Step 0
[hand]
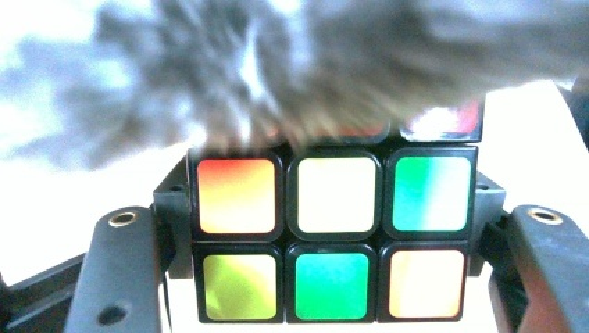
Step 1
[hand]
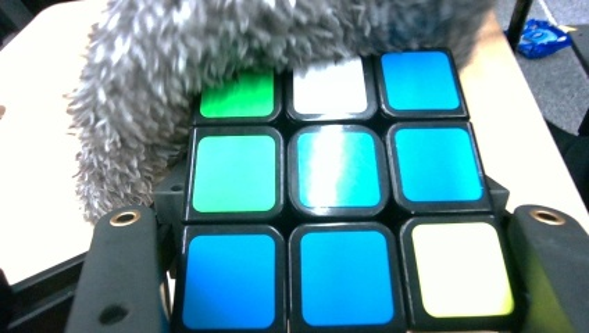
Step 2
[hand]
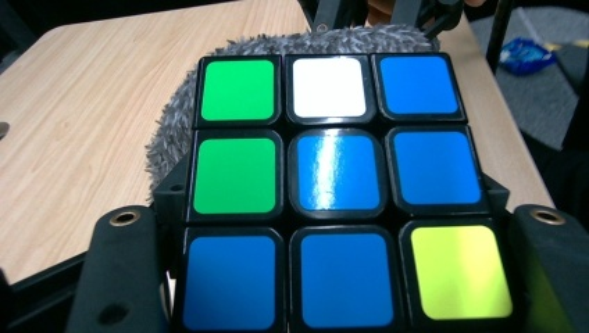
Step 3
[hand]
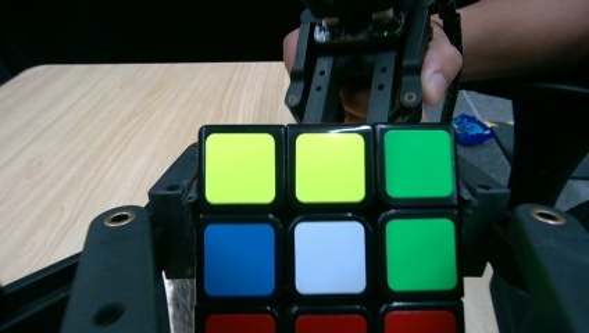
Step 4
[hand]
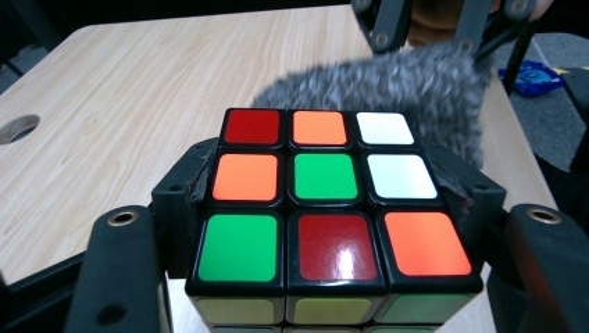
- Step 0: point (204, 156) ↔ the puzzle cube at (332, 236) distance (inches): 1.4
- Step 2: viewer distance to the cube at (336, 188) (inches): 2.8
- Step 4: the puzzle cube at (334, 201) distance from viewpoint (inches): 3.0
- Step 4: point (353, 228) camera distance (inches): 2.9
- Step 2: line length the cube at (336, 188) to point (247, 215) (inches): 0.9
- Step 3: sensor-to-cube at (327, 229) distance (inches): 2.9
